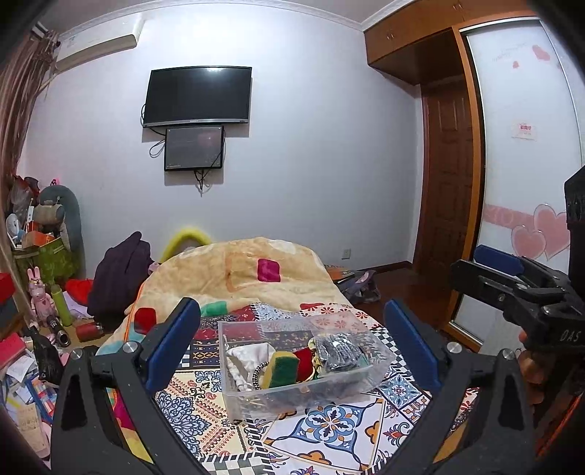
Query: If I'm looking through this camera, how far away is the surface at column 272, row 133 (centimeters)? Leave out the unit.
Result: 149.4
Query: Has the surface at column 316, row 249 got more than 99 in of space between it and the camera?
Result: no
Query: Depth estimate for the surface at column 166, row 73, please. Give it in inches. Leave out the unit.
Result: 40.8
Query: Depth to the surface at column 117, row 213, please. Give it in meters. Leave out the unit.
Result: 1.233
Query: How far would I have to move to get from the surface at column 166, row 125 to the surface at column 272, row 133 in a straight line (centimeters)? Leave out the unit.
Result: 75.4
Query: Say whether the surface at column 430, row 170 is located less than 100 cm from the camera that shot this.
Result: no
